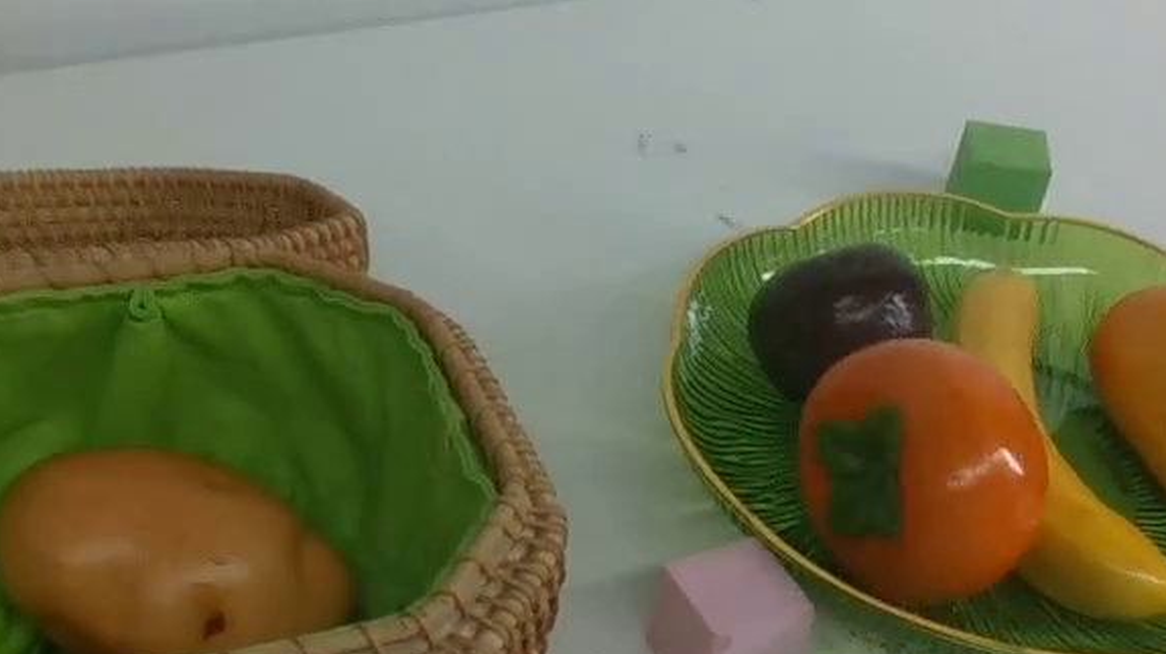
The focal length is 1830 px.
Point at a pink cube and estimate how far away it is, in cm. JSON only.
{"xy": [730, 624], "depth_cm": 52.8}
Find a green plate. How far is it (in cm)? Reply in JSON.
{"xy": [1002, 628], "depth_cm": 56.9}
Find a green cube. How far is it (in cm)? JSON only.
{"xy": [1002, 161], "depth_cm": 73.0}
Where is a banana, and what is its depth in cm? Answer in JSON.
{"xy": [1091, 563], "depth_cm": 55.9}
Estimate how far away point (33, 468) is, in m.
0.482
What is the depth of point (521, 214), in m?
0.740
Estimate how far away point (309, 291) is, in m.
0.476
